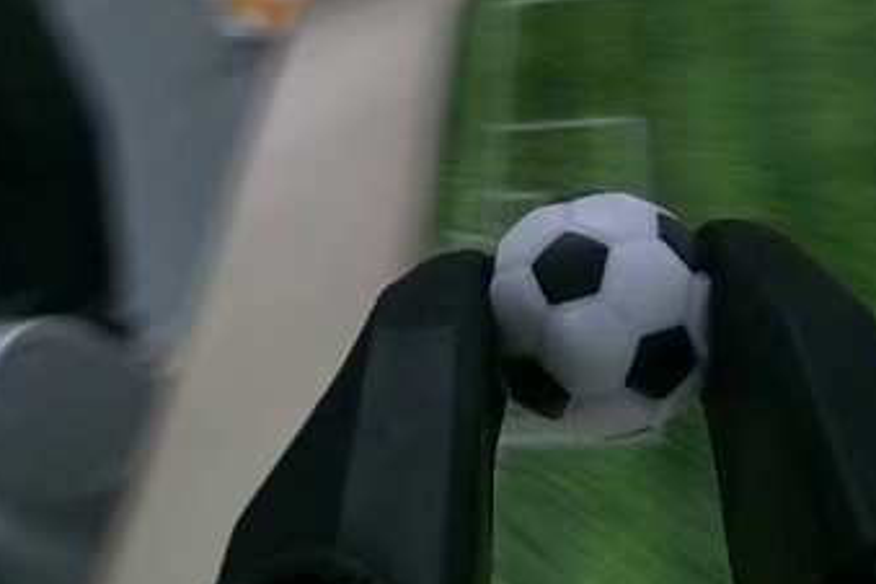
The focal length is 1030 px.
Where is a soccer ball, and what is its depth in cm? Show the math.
Location: (600, 311)
Endpoints: (599, 195), (599, 440)
Apparent size = 440 - 195 = 245 px
Actual size ≈ 2.2 cm
Distance from the camera = focal length · actual size / apparent size = 1030 · 2.2 / 245 = 9.2 cm
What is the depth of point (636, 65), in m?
0.237
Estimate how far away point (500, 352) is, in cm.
8.9
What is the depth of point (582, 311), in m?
0.086
